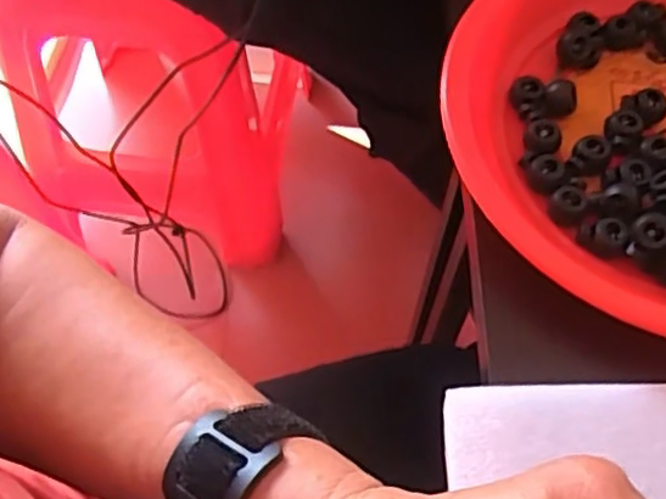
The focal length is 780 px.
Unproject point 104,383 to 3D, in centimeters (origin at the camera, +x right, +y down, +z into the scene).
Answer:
(-8.6, 5.1, 29.5)

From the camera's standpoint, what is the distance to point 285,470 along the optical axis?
0.255 metres

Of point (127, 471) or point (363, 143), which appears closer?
point (127, 471)

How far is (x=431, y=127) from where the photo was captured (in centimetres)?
88.4

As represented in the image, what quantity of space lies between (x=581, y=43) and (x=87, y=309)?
26.9 centimetres

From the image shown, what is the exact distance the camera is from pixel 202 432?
0.270 meters

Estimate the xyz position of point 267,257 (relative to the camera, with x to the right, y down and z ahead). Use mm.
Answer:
(-100, 13, 1197)

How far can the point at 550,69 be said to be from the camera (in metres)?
0.401

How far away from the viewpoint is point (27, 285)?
12.57 inches

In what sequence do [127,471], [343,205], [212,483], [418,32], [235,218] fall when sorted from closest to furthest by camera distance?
[212,483], [127,471], [418,32], [235,218], [343,205]

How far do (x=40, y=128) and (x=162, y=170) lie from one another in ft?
0.509

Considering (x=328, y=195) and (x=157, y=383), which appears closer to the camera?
(x=157, y=383)

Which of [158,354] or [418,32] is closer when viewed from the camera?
[158,354]

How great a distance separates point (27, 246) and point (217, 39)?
0.512 m

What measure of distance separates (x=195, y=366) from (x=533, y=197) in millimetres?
171

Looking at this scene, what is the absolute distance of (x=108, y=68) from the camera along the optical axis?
138.4cm

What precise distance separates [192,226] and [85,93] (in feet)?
1.155

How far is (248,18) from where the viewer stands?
0.767 m

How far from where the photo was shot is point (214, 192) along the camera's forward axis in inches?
40.56

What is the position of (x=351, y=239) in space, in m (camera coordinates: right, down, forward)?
(0.029, -0.016, 1.205)

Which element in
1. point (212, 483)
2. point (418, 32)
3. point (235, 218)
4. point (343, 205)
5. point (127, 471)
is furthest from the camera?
point (343, 205)

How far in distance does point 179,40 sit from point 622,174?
1.943 ft

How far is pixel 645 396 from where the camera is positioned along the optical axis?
0.305 metres
